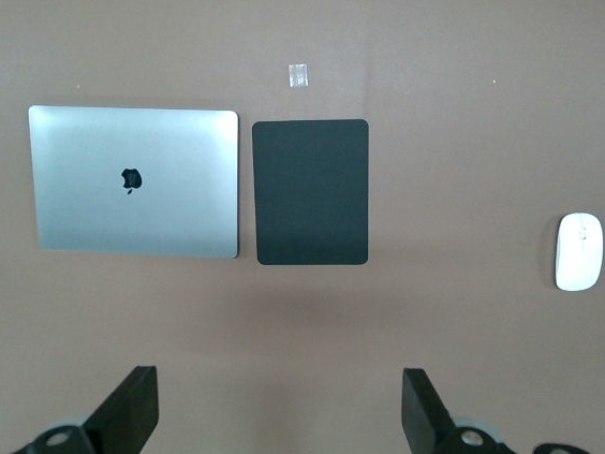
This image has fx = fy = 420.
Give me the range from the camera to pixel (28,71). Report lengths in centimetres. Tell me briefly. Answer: That's 58.9 cm.
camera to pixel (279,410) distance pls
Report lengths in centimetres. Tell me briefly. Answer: Roughly 66.8 cm.
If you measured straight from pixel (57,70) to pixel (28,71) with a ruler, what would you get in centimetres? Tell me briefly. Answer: Around 4.3 cm, point to point.
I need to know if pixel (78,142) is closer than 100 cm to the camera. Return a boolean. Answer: true
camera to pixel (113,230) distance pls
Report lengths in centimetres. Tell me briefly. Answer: That's 61.5 cm.
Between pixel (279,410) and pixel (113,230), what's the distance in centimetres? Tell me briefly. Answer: roughly 38.1 cm
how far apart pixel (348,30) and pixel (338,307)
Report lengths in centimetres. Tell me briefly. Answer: Roughly 39.2 cm.
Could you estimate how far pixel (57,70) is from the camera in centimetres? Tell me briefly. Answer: About 58.6 cm from the camera.
